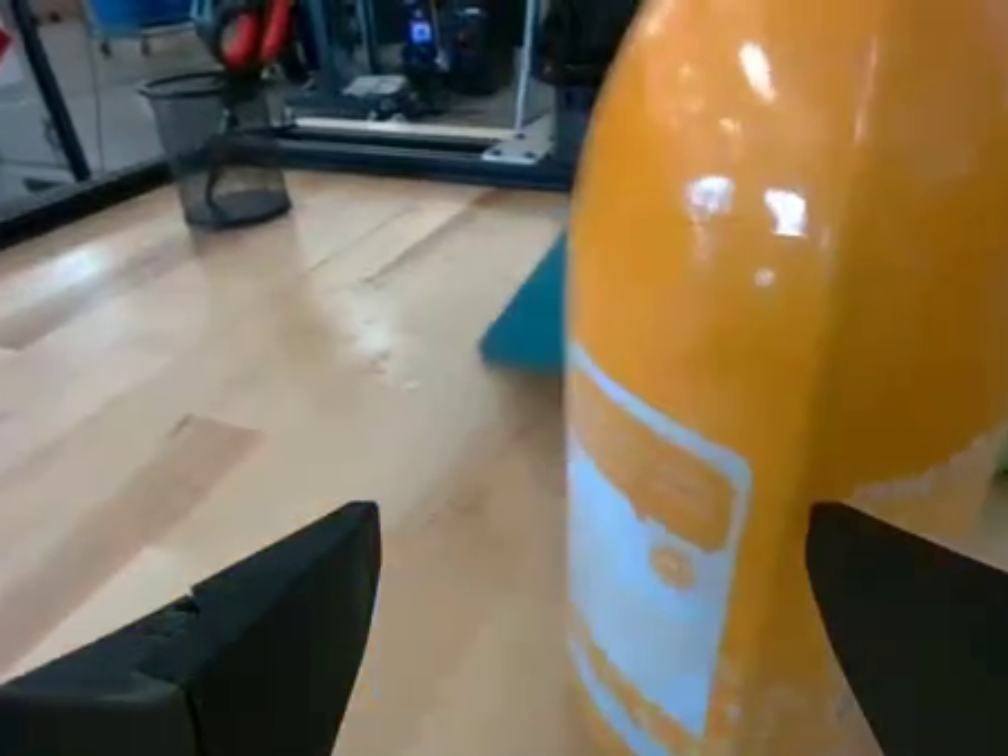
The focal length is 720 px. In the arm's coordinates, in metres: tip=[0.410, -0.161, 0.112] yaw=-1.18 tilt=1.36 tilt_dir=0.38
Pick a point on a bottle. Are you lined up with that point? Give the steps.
Bottle: pixel (815, 334)
Going straight down, the gripper lands: below the image
Error right in the image ≈ 0.029 m
Error up in the image ≈ 0.009 m
Image right, in the arm's axes = (cos(yaw), sin(yaw)) = (cos(-1.18), sin(-1.18)) = (0.381, -0.925)
Image up, in the arm's axes = (-sin(yaw), cos(yaw)) = (0.925, 0.381)
Move = error right × image right + error up × image up = 0.029 × (0.381, -0.925) + 0.009 × (0.925, 0.381) = (0.019, -0.023) m
Goal = tip + move = (0.410, -0.161) + (0.019, -0.023) = (0.429, -0.184) m
Length of the move = √(0.019² + (-0.023)²) = 0.030 m
Lined up (within 0.02 m)? 0.030 ≥ 0.02, so no
